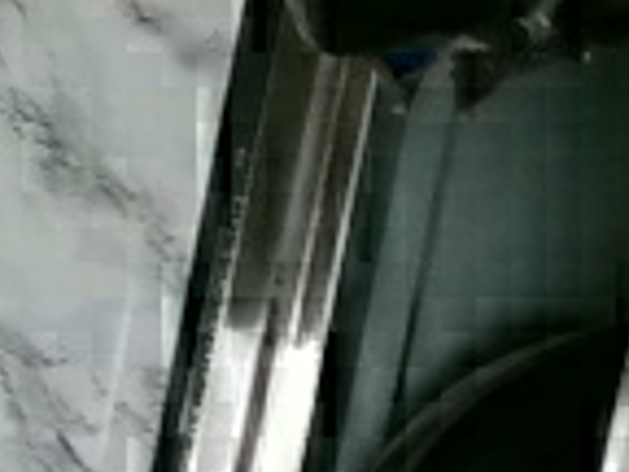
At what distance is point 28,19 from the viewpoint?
0.382 metres

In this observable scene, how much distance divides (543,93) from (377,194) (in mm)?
56

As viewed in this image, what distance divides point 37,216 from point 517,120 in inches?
5.50

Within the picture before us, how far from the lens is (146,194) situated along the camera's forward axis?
39.3 cm

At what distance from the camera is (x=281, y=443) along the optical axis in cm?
36.5

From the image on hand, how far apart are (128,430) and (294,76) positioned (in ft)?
0.376

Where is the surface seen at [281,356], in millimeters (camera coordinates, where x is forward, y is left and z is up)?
(366, 9, -33)

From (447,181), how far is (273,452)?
9.1 centimetres

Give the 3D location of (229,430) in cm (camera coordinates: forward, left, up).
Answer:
(36.5, 2.3, -5.3)

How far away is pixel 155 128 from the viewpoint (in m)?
0.393

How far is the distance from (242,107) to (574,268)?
107 millimetres

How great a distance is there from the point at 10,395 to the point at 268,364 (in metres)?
0.078

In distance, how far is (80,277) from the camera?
0.388 meters

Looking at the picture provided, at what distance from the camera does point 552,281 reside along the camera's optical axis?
393 mm

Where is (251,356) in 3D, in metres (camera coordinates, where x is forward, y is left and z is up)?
(0.366, 0.017, -0.033)

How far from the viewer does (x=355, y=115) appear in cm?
36.7

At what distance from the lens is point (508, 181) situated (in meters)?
0.390

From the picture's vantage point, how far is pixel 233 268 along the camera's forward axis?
0.367m
